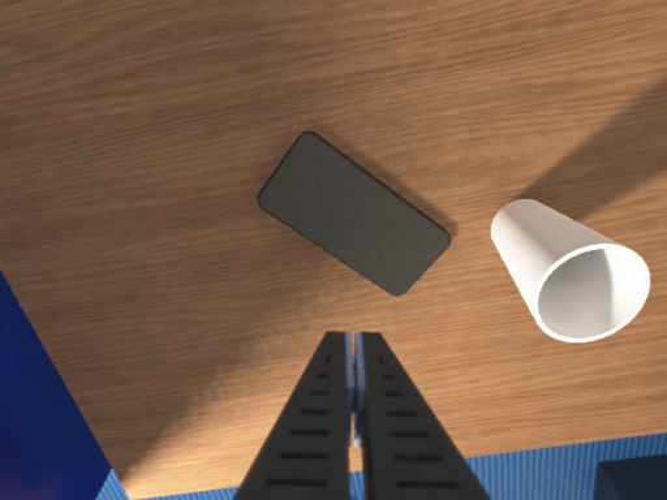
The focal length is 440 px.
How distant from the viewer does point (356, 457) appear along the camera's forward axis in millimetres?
498

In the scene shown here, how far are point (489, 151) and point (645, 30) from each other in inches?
5.13

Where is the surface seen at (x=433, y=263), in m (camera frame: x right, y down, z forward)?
(0.088, 0.012, 0.394)

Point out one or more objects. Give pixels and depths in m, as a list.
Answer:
- phone [352,215]: 0.365 m
- cup [577,284]: 0.328 m

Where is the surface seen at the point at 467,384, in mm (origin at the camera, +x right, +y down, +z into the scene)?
(136, 138, 454)

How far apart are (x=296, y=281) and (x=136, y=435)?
10.31 inches

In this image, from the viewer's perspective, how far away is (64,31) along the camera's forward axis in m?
0.313

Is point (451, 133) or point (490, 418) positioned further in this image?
point (490, 418)

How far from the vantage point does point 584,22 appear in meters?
0.313

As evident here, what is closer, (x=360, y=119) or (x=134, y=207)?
(x=360, y=119)

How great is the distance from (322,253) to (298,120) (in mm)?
114

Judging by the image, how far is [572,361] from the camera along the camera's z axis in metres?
0.442

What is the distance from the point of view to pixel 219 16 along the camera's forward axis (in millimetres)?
310

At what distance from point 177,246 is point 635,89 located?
382mm

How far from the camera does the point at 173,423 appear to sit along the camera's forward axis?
474 mm

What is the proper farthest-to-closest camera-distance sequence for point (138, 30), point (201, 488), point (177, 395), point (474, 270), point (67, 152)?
point (201, 488) → point (177, 395) → point (474, 270) → point (67, 152) → point (138, 30)

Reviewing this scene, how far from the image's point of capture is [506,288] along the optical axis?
0.405 meters

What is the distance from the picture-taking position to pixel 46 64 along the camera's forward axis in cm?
32.2
